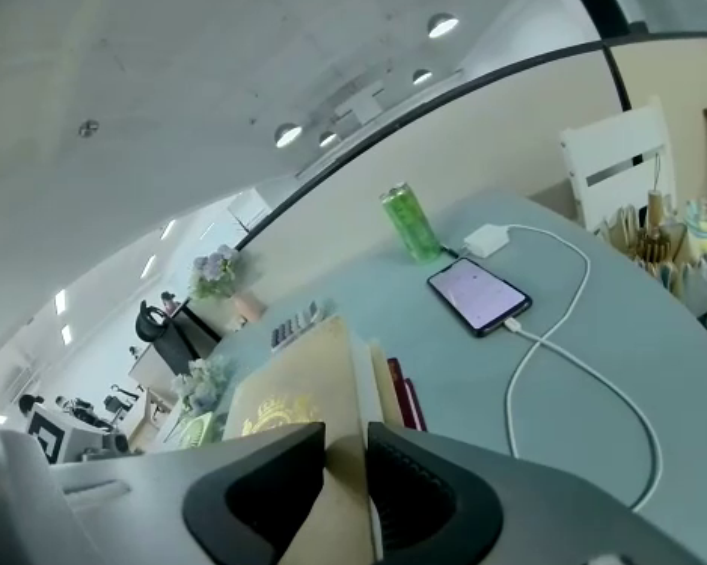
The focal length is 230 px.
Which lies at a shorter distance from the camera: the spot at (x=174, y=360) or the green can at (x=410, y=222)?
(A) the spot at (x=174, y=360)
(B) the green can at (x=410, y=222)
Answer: B
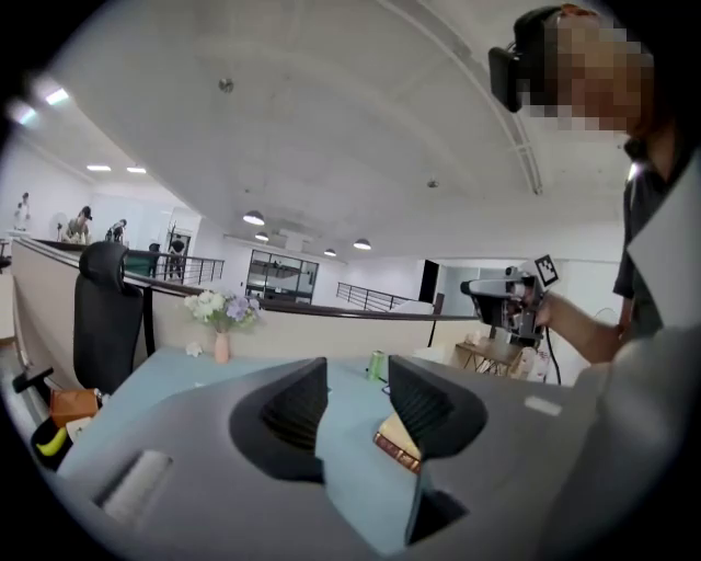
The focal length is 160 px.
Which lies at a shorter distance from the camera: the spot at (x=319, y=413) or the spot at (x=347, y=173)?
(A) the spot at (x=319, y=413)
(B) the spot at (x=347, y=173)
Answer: A
